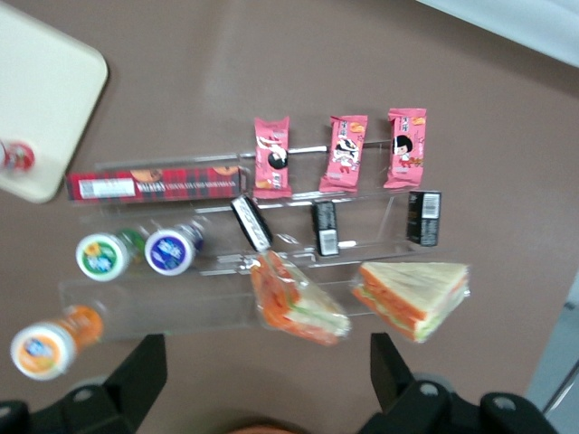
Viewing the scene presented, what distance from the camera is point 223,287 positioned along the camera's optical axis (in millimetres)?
601

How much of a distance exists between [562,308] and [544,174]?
248mm

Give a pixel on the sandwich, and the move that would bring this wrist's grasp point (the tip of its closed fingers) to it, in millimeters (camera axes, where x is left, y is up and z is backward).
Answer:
(414,293), offset (-140, -28, -219)

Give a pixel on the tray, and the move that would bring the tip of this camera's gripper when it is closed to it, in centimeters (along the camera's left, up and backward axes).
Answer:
(45, 100), offset (39.7, 24.5, -41.1)

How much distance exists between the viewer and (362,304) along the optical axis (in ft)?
2.015

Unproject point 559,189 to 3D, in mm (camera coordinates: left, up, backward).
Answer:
(-473, 50, -614)

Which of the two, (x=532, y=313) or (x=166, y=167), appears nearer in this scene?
(x=166, y=167)

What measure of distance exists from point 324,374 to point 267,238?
0.317 metres

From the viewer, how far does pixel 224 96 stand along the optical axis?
1.898 feet

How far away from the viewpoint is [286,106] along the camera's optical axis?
58.4cm

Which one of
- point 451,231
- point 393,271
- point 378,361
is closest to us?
point 378,361

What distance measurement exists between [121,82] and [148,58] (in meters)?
0.060

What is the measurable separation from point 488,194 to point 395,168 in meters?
0.206

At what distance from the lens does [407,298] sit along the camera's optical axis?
1.206ft

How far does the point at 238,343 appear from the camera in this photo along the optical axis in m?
0.612

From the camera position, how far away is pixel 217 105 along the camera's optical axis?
1.901 feet

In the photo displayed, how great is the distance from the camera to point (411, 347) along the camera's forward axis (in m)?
0.625

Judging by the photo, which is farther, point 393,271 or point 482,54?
point 482,54

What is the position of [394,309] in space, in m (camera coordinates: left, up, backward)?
(-0.113, -0.102, -0.386)
